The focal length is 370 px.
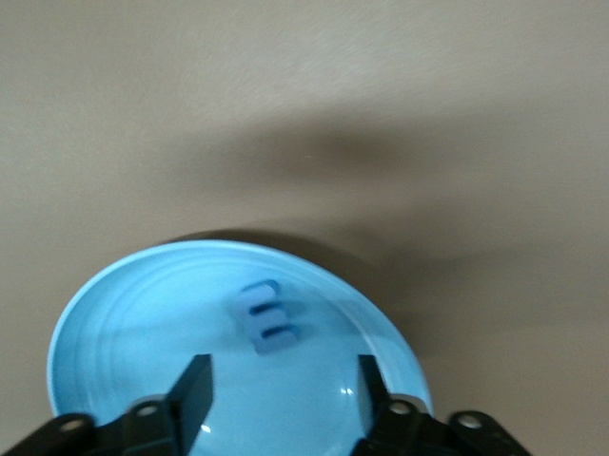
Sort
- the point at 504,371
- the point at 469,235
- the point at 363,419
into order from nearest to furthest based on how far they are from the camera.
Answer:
the point at 363,419, the point at 469,235, the point at 504,371

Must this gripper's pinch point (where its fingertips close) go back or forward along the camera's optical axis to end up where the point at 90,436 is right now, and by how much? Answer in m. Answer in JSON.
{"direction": "back", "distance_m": 0.062}

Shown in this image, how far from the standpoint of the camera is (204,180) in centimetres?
17.7

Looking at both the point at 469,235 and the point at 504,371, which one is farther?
the point at 504,371

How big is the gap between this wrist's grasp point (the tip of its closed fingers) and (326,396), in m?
0.052

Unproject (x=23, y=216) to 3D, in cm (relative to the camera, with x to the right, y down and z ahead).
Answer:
(-14.9, -0.8, 19.1)

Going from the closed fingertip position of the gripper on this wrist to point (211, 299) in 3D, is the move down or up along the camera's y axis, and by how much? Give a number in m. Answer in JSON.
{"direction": "up", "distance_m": 0.027}

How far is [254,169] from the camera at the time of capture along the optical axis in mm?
174

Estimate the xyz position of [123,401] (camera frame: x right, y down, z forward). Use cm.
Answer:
(-10.6, 9.7, 21.0)

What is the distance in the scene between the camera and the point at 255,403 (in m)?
0.208

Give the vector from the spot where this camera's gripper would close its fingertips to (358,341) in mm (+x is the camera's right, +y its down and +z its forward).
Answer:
(36, -7, 21)

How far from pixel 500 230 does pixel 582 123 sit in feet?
0.183

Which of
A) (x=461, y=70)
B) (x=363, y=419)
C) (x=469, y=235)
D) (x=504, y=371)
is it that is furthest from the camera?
(x=504, y=371)

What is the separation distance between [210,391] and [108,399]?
0.095 metres

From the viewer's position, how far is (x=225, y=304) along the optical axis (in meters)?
0.190

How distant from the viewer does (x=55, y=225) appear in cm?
19.2

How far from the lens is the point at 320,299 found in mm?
180

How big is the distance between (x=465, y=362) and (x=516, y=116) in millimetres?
126

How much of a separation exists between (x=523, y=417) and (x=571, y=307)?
71 mm

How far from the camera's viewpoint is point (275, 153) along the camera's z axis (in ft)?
0.559

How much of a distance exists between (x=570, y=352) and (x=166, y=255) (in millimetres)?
209

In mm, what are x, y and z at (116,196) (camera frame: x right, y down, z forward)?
(-96, -18, 184)

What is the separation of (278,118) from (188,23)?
5.4cm

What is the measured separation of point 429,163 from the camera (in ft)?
0.547

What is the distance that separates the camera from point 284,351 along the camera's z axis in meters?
0.196

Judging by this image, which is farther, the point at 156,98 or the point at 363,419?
the point at 156,98

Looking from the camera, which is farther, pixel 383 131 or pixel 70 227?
pixel 70 227
